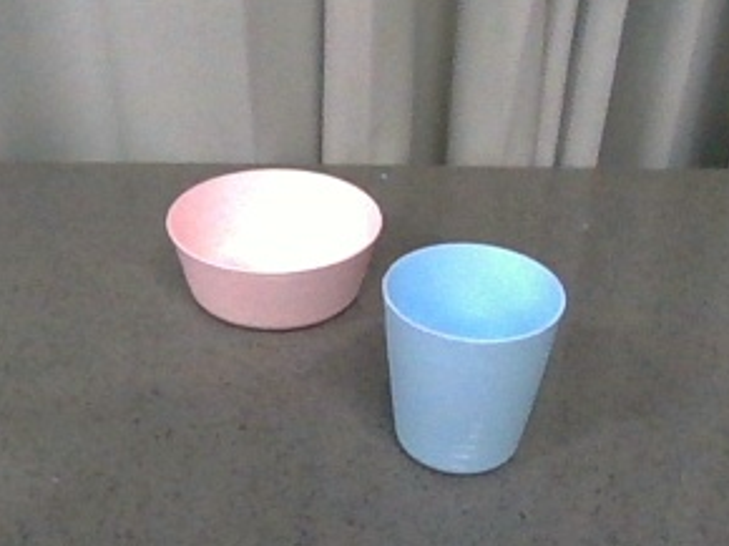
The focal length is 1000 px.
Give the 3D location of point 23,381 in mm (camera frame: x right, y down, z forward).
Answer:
(-176, 56, 504)

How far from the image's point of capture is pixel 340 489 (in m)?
0.446

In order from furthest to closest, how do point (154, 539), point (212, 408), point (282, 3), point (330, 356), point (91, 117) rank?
1. point (91, 117)
2. point (282, 3)
3. point (330, 356)
4. point (212, 408)
5. point (154, 539)

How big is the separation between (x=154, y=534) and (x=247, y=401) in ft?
0.329

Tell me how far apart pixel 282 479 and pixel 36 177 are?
37.4cm

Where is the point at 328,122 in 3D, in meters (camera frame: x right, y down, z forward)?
(-0.027, -0.108, 0.728)

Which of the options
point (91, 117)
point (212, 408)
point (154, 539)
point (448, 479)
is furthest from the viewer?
point (91, 117)

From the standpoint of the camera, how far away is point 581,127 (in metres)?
0.734

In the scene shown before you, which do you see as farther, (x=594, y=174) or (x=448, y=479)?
(x=594, y=174)

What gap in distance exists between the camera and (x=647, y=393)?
1.704ft

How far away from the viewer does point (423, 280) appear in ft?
1.531

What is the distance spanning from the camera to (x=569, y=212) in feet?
2.289

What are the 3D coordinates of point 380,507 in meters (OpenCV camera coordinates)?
(0.007, 0.103, 0.438)

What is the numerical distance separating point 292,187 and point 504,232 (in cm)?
14.5

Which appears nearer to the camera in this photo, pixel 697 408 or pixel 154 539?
pixel 154 539

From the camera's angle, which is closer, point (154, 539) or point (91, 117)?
point (154, 539)

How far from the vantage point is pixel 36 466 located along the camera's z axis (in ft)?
1.472

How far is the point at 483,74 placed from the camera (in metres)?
0.711

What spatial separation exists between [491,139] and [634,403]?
0.915 feet

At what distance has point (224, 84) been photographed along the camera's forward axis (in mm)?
709

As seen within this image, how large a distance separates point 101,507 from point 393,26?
1.309 ft

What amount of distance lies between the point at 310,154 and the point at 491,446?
1.179 feet

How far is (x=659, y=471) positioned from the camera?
0.467m
